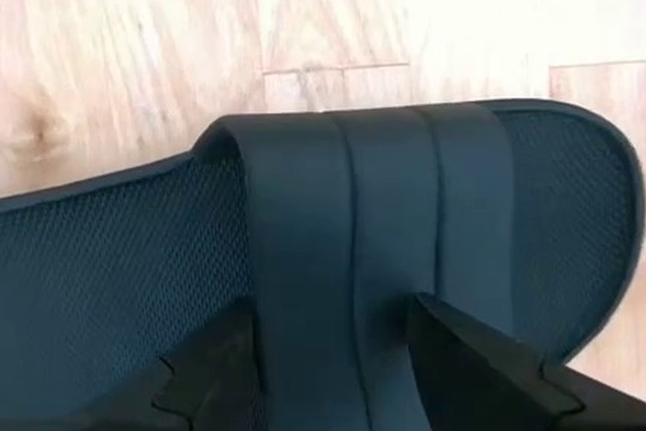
Is there a wide strap in view?
Answer:
Yes
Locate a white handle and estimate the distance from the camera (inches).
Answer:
Not in frame
